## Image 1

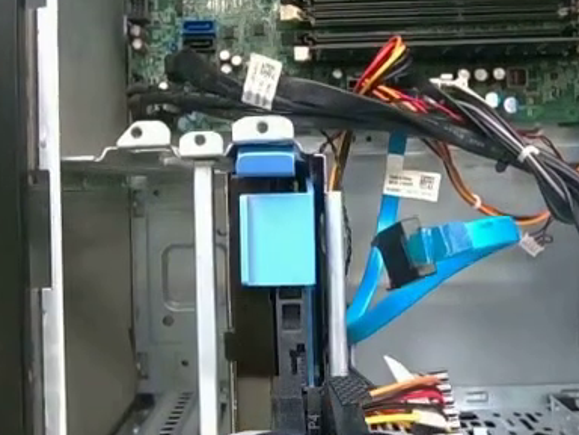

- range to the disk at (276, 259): 17.1 cm
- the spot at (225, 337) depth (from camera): 17.8 cm
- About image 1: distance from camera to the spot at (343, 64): 30.4 cm
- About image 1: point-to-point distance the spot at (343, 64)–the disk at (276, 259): 16.3 cm
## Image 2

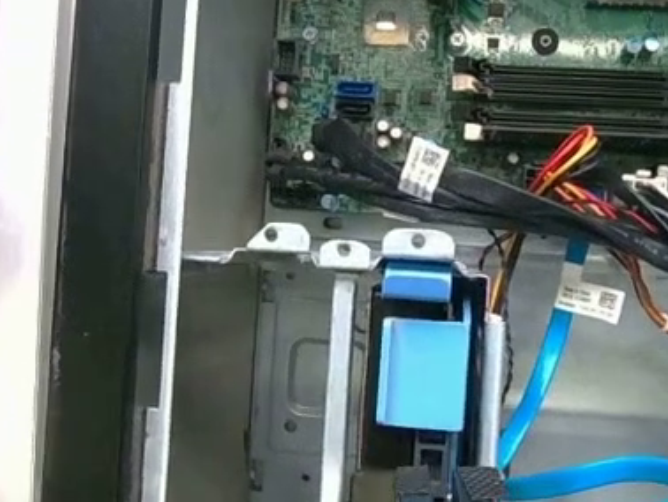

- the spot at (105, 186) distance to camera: 16.4 cm
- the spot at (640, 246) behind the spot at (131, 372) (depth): 7.1 cm
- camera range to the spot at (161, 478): 17.0 cm
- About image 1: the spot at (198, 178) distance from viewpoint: 17.3 cm
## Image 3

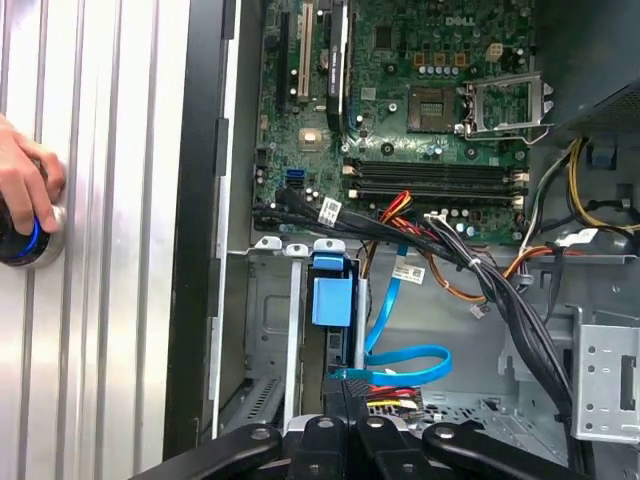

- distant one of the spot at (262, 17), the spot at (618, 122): the spot at (262, 17)
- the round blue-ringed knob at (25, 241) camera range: 36.5 cm
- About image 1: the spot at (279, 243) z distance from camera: 17.1 cm
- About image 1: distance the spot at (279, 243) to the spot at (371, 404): 5.3 cm
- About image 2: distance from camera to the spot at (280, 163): 28.8 cm
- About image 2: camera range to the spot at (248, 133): 28.6 cm
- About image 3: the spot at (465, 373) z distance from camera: 36.7 cm
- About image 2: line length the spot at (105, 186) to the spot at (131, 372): 4.3 cm
